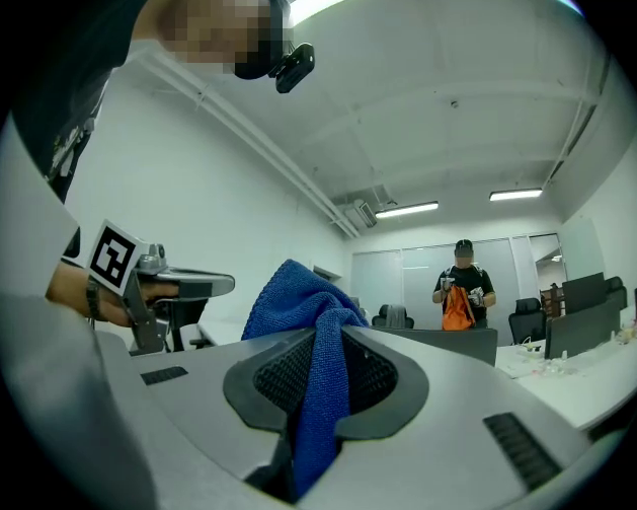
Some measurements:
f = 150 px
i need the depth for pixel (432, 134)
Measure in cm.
Its depth is about 159.5 centimetres.
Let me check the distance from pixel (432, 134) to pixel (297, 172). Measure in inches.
Somewhere around 85.5 inches.
